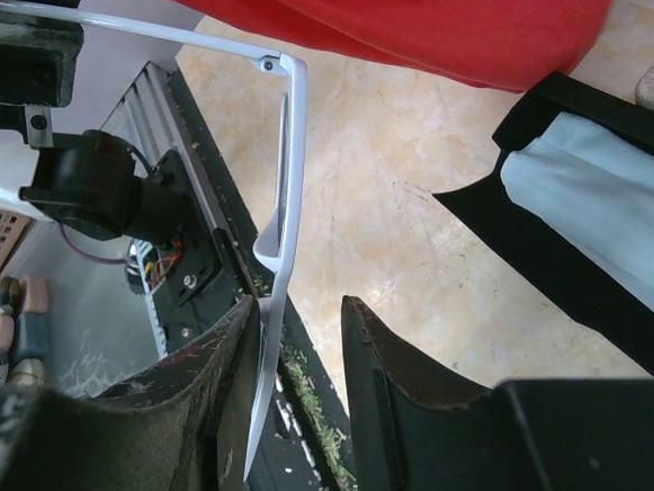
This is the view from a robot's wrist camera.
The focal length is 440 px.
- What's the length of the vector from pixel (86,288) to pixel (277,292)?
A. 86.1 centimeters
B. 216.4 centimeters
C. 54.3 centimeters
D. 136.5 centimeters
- C.
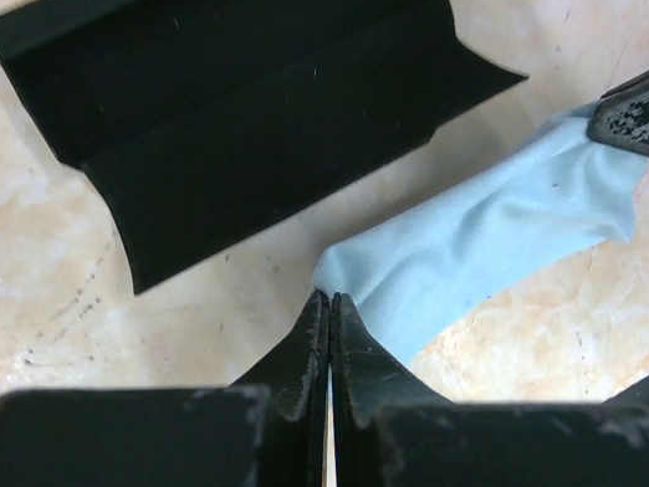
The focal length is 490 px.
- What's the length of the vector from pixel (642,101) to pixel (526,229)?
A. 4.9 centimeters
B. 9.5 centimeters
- A.
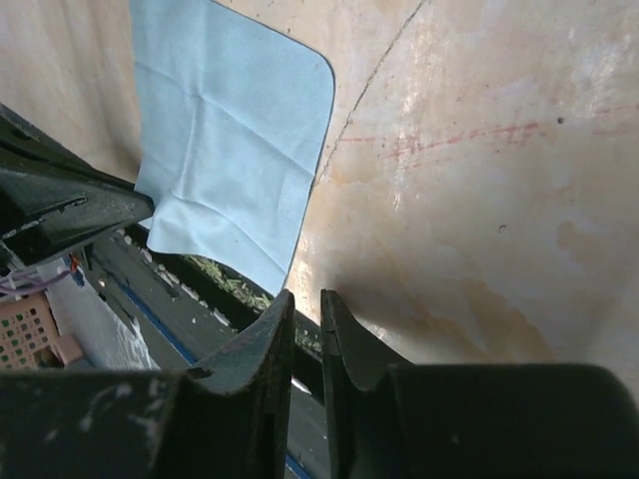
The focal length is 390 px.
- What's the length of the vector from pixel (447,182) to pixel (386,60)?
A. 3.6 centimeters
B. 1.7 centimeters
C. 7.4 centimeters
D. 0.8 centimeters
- A.
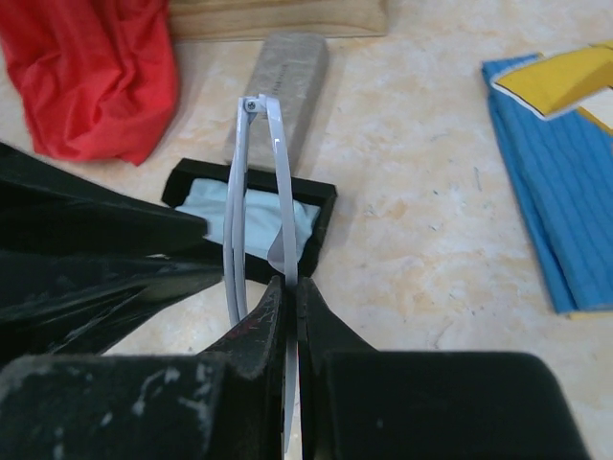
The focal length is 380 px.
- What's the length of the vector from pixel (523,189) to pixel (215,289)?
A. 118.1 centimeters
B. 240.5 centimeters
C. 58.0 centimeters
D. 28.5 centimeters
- D.
